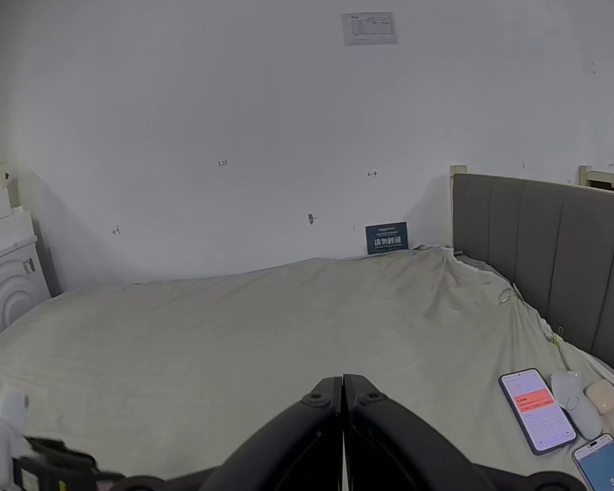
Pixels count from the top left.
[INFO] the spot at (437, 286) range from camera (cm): 74.6
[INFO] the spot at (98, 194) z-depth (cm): 124.1
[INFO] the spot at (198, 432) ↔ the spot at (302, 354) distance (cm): 26.4
